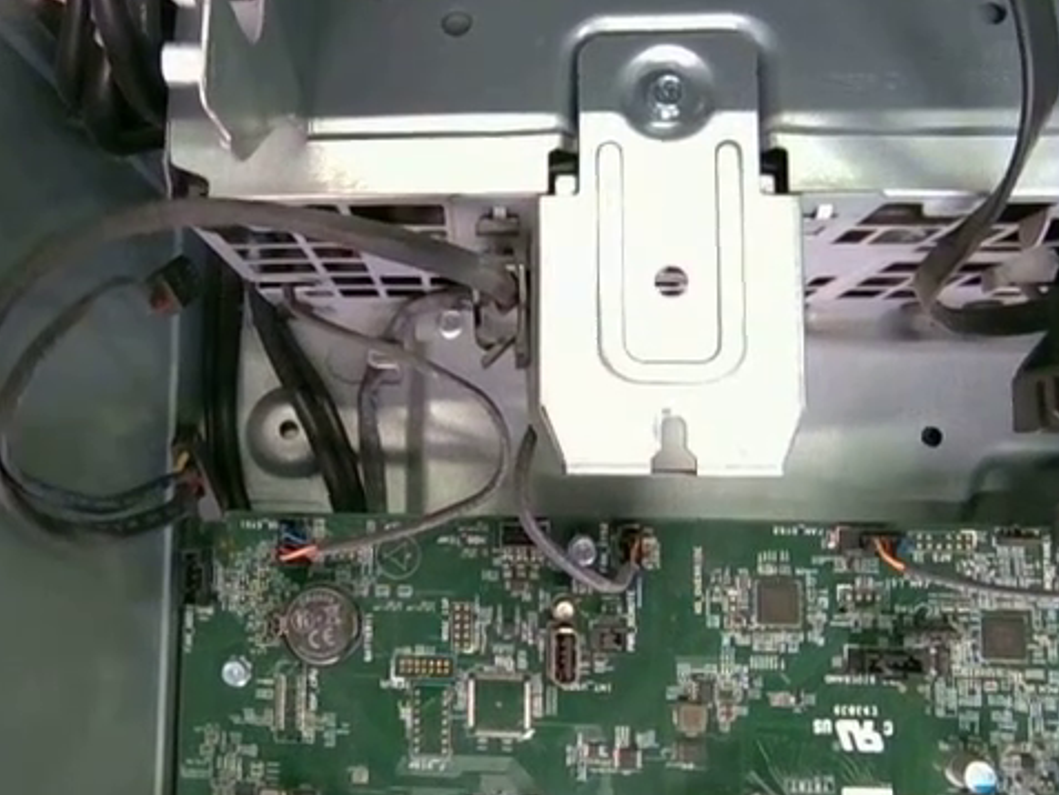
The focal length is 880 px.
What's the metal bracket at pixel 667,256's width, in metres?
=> 0.048 metres.
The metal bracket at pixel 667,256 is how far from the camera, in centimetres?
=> 16.2 centimetres.
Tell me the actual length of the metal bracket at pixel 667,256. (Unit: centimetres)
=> 8.2 centimetres.
